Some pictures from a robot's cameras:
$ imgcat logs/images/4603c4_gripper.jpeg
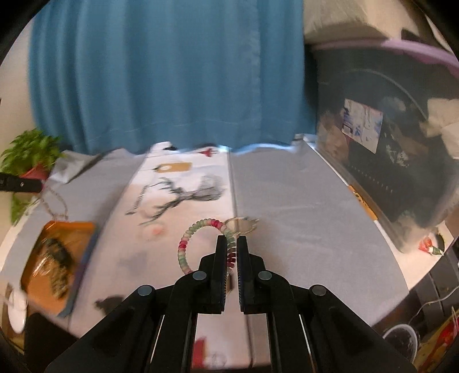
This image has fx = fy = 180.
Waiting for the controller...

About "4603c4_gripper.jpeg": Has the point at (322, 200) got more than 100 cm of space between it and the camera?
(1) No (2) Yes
1
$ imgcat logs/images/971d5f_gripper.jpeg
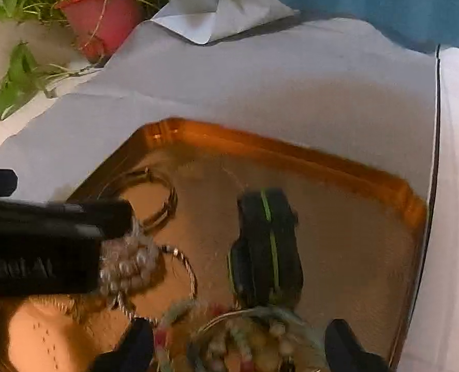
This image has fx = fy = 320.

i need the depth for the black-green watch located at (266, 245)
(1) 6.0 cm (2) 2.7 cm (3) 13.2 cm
3
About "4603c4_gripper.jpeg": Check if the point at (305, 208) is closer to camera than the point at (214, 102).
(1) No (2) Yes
2
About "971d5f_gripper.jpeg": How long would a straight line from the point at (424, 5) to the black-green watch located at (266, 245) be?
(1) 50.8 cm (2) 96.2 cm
1
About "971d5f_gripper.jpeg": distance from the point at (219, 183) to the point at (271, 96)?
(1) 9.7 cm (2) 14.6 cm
2
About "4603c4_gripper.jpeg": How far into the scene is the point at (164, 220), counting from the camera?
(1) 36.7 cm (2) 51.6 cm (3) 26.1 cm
1
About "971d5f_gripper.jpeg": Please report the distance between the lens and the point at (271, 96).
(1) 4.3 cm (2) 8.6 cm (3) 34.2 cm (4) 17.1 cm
3
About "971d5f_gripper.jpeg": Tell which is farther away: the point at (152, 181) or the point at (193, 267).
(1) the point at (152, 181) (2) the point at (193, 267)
1
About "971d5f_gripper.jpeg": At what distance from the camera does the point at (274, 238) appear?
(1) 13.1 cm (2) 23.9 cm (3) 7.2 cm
1
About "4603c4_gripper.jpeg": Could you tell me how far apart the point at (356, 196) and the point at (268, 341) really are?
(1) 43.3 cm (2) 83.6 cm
1
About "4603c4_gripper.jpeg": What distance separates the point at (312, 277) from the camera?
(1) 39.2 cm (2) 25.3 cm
2
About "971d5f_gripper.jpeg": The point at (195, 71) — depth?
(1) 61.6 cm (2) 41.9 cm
2
